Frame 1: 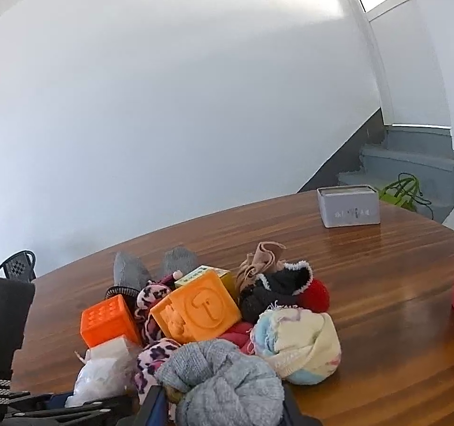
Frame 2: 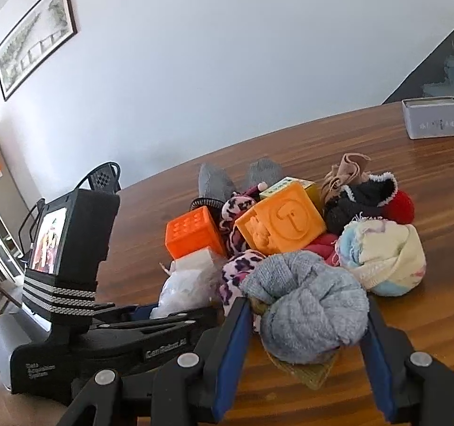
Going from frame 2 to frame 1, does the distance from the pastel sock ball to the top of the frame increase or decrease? increase
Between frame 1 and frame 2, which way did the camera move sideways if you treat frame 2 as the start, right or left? right
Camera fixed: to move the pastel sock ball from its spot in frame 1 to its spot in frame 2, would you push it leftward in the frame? no
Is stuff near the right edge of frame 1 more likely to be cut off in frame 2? yes
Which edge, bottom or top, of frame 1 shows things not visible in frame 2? top
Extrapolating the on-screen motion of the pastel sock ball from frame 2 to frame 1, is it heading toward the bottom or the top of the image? the bottom
